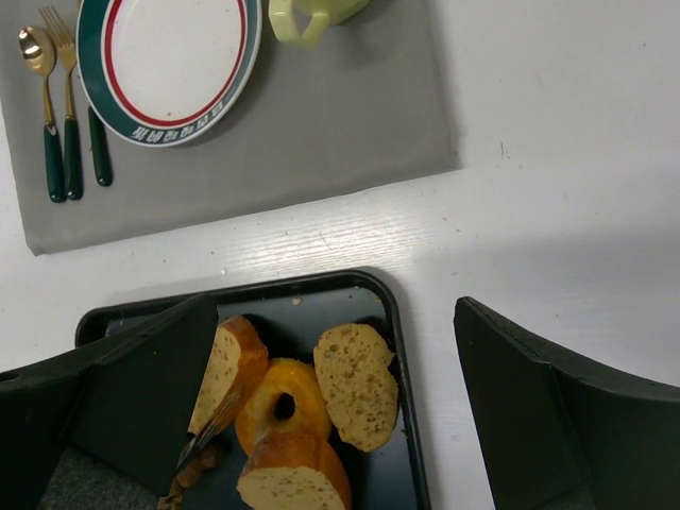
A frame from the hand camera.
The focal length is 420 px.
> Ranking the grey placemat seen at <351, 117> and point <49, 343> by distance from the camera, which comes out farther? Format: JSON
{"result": "point <49, 343>"}
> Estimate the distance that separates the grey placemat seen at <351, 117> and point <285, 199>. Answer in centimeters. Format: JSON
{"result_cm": 8.7}
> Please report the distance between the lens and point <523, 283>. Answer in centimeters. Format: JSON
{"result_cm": 31.0}
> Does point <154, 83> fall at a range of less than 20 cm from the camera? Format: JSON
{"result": false}
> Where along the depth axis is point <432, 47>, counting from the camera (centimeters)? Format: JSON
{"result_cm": 31.2}
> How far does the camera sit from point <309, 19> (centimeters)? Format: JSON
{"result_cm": 30.4}
